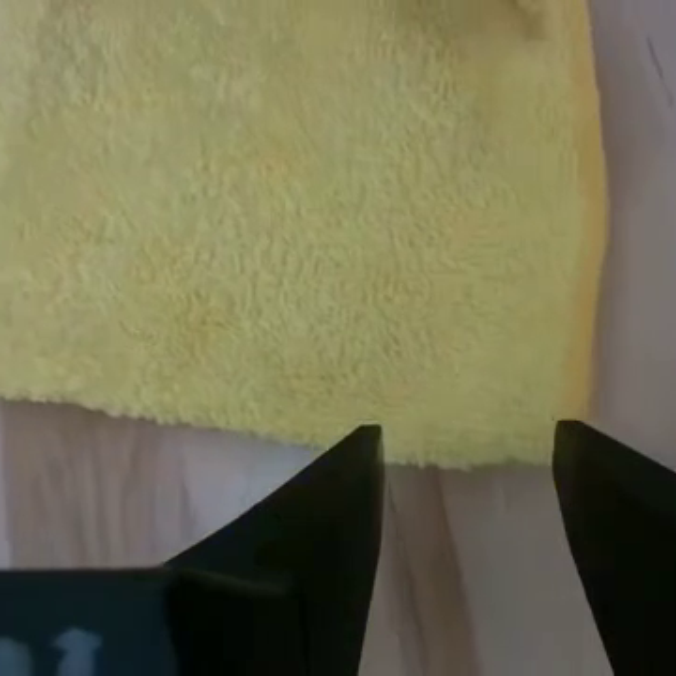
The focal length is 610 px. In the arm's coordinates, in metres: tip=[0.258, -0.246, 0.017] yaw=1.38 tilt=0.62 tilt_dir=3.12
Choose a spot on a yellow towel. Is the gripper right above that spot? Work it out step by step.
Yellow towel: pixel (205, 213)
Going straight down, the gripper lands at: (469, 460)
Offset right in the picture ≈ -0.060 m
Offset up in the picture ≈ 0.058 m
Picture right, in the arm's axes = (cos(yaw), sin(yaw)) = (cos(1.38), sin(1.38)) = (0.190, 0.982)
Picture up, in the arm's axes = (-sin(yaw), cos(yaw)) = (-0.982, 0.190)
Move = offset right × picture right + offset up × picture up = -0.060 × (0.190, 0.982) + 0.058 × (-0.982, 0.190) = (-0.068, -0.048) m
Target = tip + move = (0.258, -0.246) + (-0.068, -0.048) = (0.190, -0.294) m
Distance to move = √((-0.068)² + (-0.048)²) = 0.083 m
Lined up (within 0.02 m)? 0.083 ≥ 0.02, so no
